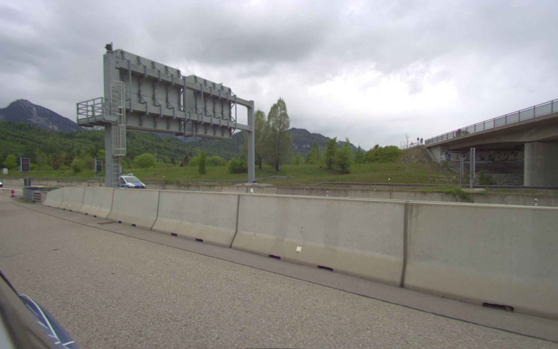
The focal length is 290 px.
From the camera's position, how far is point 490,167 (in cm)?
5068

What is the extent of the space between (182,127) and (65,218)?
14.5 m

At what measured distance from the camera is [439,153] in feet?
190

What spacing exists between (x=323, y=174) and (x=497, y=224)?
53.4 m

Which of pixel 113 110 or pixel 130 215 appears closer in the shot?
pixel 130 215

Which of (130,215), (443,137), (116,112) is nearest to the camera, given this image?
(130,215)

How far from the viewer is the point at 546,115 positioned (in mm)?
28535

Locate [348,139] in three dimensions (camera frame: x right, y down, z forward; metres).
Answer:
(17.37, -7.92, 68.74)

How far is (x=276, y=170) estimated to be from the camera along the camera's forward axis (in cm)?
6025

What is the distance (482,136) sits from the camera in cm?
4338

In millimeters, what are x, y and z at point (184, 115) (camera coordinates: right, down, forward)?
(-7114, -4429, 22799)

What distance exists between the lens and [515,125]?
3323 centimetres

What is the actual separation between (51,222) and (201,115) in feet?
51.0

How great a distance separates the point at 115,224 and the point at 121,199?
0.93 metres

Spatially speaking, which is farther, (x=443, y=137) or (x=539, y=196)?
(x=443, y=137)

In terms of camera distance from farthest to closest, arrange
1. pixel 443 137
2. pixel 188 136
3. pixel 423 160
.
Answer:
1. pixel 423 160
2. pixel 443 137
3. pixel 188 136

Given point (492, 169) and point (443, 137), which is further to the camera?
point (443, 137)

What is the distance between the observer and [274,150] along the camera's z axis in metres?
56.9

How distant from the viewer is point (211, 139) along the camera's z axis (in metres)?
28.1

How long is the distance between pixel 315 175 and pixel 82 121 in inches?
1717

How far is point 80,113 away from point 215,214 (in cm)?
1554

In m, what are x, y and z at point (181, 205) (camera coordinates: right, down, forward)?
(-2.49, 0.84, 7.75)

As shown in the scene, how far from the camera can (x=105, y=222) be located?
10390 millimetres
